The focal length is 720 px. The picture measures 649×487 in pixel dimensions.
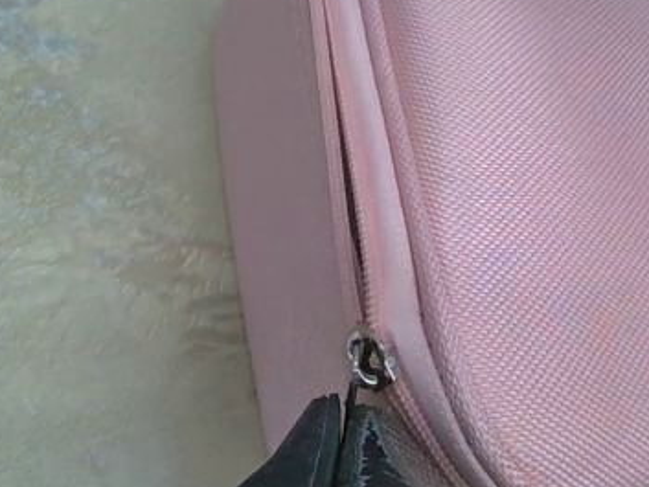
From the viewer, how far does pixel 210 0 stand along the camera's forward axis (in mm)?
282

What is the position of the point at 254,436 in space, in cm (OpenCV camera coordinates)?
(-2.0, 5.7, 20.9)

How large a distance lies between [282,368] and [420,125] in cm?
7.2

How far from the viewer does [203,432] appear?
204 millimetres

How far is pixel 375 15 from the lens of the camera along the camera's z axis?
0.537ft

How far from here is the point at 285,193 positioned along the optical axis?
0.183 meters

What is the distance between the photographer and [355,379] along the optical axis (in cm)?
13.6

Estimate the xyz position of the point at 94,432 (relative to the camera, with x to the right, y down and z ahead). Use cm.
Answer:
(-6.1, 5.1, 19.3)

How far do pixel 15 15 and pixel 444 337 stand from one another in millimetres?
190

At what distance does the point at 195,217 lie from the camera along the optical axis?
236mm

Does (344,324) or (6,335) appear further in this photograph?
(6,335)

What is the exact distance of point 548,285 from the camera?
0.146 metres

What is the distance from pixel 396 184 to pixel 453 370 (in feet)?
0.127

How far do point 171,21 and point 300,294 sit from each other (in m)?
0.143

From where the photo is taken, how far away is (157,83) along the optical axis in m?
0.255

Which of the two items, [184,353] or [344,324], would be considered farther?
[184,353]

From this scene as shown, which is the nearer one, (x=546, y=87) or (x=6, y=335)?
(x=546, y=87)

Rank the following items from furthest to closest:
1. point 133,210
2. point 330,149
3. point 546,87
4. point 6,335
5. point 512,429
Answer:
1. point 133,210
2. point 6,335
3. point 546,87
4. point 330,149
5. point 512,429

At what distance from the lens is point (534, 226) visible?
0.499 feet

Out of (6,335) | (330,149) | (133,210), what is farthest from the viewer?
(133,210)

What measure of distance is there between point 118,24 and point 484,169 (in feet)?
0.528

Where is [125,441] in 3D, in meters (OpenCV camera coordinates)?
(-0.054, 0.054, 0.195)

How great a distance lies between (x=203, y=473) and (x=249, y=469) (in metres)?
0.013
